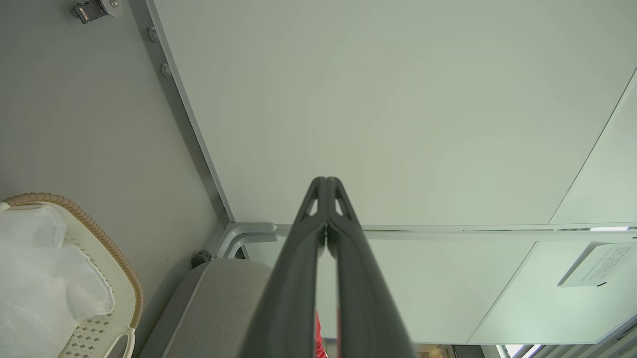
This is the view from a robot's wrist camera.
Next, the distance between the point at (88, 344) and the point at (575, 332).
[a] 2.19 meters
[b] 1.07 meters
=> a
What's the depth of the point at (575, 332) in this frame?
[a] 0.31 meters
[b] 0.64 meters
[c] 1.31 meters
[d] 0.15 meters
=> c
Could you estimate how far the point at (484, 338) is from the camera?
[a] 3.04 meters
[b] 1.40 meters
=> b
